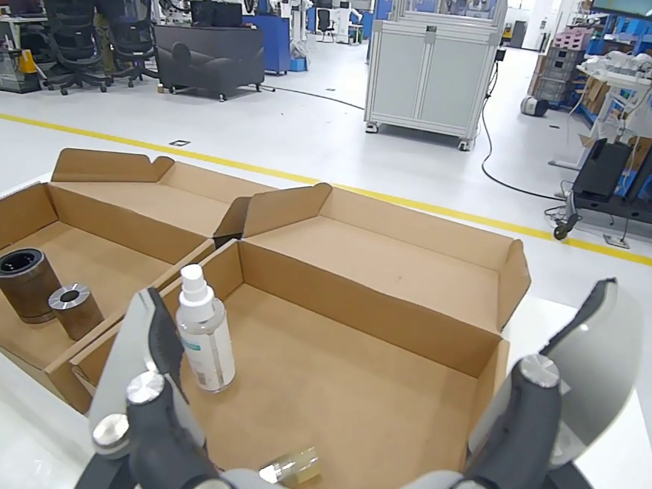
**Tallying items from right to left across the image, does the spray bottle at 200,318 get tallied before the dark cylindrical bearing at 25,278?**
yes

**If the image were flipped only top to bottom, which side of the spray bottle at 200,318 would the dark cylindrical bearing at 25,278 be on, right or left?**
left

